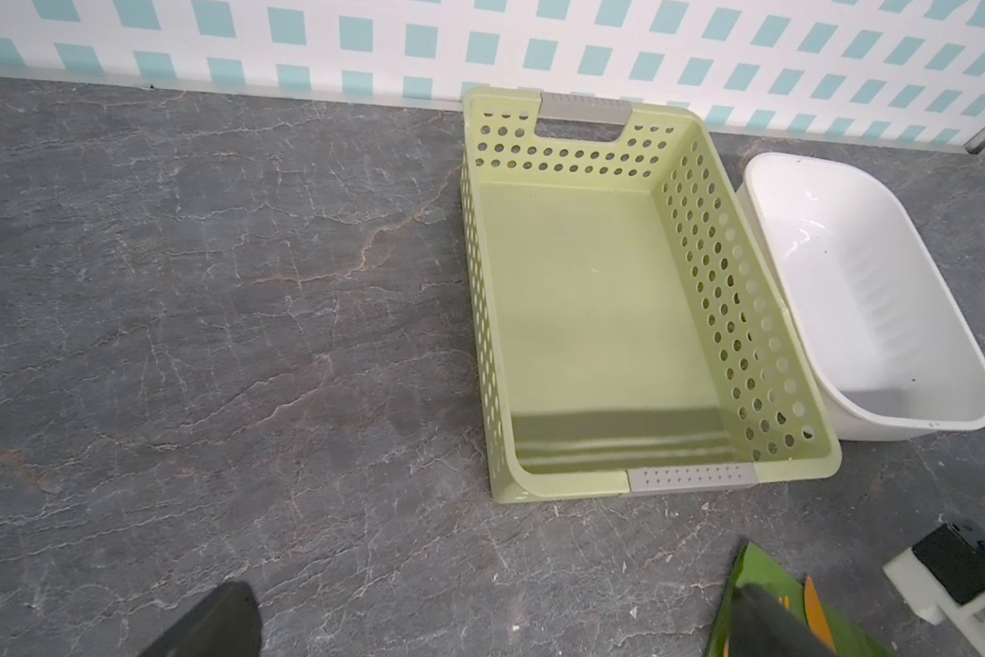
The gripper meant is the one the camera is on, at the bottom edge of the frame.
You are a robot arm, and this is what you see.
the pale yellow-green perforated plastic basket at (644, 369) horizontal offset from tool tip	right 5.0 inches
remaining TCP advance to the pale yellow-green perforated plastic basket	11.1 inches
